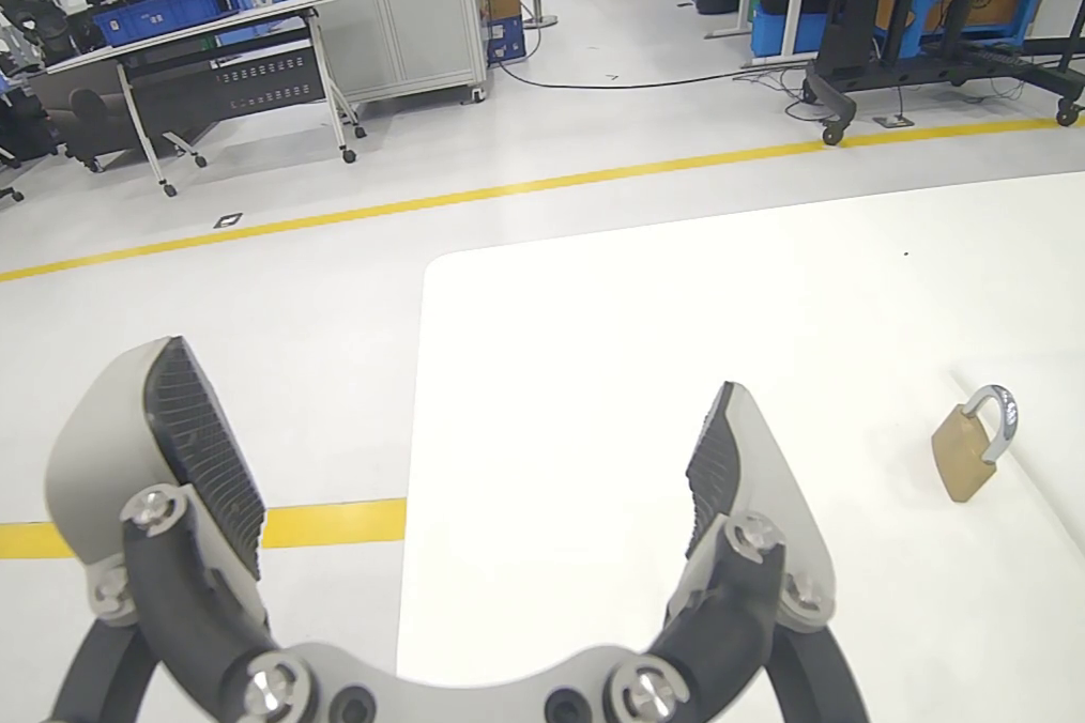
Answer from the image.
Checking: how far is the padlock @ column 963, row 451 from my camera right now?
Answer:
0.263 m
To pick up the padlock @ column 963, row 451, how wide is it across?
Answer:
0.033 m
